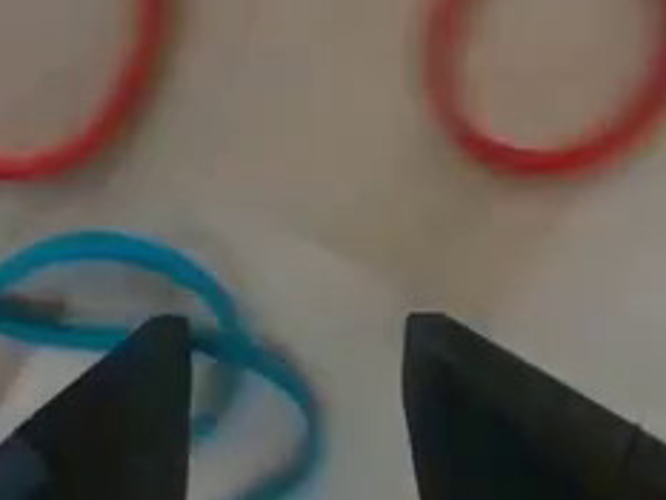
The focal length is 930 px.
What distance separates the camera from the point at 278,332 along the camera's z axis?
11.5 centimetres

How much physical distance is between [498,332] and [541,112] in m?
0.03

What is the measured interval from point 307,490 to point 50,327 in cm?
4.2

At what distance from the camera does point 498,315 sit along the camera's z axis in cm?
11.8

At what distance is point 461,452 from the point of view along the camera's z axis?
90mm

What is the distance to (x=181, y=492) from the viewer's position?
0.10 m

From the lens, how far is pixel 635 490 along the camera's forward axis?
69 mm

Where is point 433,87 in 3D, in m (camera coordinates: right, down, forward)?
(0.011, -0.018, 0.102)

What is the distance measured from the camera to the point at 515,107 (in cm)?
10.4

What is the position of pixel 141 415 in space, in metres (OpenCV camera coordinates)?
(-0.016, 0.014, 0.077)

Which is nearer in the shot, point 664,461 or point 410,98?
point 664,461

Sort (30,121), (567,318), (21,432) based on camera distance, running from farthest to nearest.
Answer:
(567,318) → (30,121) → (21,432)

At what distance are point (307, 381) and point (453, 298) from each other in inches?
0.83

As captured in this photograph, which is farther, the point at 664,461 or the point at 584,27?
the point at 584,27

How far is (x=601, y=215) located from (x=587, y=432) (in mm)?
41

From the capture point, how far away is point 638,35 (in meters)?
0.10

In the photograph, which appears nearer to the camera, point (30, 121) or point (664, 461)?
point (664, 461)

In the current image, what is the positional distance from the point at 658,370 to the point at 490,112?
4.4 cm

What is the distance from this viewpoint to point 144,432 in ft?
0.24

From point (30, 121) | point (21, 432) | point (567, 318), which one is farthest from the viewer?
point (567, 318)

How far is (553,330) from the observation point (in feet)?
0.39

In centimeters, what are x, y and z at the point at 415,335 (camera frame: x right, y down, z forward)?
(0.9, 0.9, 10.4)

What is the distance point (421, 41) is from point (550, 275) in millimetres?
35
